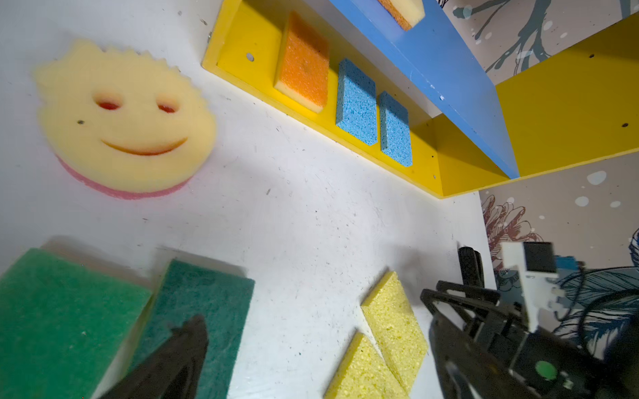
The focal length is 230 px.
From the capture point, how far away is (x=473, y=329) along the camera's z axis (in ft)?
0.86

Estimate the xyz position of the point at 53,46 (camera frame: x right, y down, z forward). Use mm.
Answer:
(-202, -109, 168)

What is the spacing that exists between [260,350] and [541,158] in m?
0.51

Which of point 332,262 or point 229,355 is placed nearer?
point 229,355

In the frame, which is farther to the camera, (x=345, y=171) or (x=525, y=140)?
(x=525, y=140)

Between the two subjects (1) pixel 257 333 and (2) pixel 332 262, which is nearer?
(1) pixel 257 333

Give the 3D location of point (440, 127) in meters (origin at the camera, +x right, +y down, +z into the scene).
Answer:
(0.291, -0.163, 0.552)

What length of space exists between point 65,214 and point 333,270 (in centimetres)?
24.3

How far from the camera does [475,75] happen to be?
390 mm

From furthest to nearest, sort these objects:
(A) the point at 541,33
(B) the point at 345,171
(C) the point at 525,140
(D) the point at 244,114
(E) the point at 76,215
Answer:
(A) the point at 541,33
(C) the point at 525,140
(B) the point at 345,171
(D) the point at 244,114
(E) the point at 76,215

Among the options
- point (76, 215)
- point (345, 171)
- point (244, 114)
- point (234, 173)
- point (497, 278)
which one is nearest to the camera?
point (76, 215)

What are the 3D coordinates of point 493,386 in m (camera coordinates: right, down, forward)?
(0.047, 0.048, 0.064)

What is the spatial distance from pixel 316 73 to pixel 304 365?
322 mm

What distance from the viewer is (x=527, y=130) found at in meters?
0.42

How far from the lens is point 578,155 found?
1.176ft

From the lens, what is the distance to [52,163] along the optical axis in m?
0.15

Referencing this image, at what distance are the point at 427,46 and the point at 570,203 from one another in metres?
0.64

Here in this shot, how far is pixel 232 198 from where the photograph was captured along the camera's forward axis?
0.747 ft

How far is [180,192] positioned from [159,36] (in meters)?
0.15

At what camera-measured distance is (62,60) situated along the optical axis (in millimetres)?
142

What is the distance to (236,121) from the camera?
0.25m

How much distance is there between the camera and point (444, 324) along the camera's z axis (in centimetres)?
8.8

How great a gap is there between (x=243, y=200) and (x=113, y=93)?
0.12 metres
